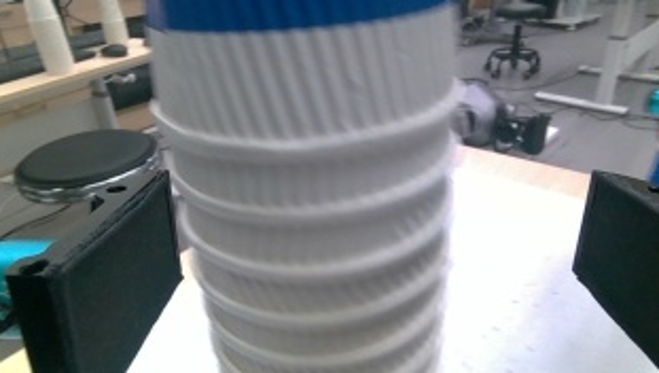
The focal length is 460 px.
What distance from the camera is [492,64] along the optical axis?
3565 mm

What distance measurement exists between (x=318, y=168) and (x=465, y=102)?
2.115m

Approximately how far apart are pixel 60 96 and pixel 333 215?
1925 millimetres

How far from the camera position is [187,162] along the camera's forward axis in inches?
3.53

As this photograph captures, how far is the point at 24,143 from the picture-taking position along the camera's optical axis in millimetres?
1664

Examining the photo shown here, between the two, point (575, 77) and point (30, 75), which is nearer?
point (30, 75)

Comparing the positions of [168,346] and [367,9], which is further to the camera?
[168,346]

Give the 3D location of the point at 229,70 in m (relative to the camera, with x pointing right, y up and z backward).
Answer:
(-0.019, 0.022, -0.086)

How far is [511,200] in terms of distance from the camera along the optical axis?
0.590 m

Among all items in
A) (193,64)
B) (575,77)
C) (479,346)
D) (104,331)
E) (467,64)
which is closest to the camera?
(104,331)

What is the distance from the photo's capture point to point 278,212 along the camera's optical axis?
0.313 ft

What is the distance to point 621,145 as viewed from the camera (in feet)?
7.386

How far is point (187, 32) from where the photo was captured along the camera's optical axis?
8.7cm

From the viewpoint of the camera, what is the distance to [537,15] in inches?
121.35

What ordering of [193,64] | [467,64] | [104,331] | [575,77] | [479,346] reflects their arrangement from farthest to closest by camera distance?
1. [467,64]
2. [575,77]
3. [479,346]
4. [193,64]
5. [104,331]

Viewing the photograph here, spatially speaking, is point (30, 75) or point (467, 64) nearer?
point (30, 75)

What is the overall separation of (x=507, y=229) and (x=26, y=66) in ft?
4.691

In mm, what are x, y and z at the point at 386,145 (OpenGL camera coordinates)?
(11, 8, -92)

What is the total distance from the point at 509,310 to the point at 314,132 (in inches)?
15.42

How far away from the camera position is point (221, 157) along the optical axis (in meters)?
0.094

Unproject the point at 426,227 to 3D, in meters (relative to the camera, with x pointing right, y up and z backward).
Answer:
(0.023, -0.010, -0.110)

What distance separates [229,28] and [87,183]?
103.4 centimetres
